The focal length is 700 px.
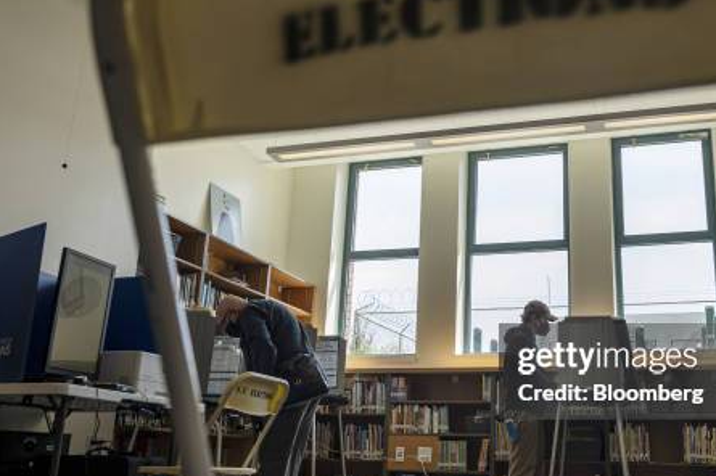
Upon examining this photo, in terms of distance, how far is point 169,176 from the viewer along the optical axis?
623 centimetres

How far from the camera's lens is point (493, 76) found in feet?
1.59

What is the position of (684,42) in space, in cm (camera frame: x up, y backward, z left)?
(13, -44, -21)

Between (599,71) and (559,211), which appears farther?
(559,211)

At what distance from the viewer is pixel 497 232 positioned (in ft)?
25.2

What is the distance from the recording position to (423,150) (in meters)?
7.80

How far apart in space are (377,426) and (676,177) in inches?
161

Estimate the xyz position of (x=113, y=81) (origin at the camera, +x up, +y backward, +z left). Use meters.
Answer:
(0.11, -0.53, 0.18)

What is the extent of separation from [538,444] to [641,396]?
1.58 metres

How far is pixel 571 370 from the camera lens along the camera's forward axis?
16.6 feet

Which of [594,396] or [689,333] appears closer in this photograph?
[594,396]

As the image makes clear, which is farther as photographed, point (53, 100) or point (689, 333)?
point (689, 333)

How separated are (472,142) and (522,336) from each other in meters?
3.11

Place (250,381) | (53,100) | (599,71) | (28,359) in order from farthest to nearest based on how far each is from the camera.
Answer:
(53,100)
(28,359)
(250,381)
(599,71)

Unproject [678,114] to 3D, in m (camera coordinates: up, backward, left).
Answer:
(1.19, -6.62, -3.09)

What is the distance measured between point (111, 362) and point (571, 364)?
3196 mm

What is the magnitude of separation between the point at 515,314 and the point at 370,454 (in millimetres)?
2090

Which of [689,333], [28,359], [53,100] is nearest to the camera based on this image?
[28,359]

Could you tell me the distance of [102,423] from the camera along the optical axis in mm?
5067

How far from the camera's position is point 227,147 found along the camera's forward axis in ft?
24.3

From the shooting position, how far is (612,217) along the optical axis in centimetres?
713

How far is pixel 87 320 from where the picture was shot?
4.02 metres

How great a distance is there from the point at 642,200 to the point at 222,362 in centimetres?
473
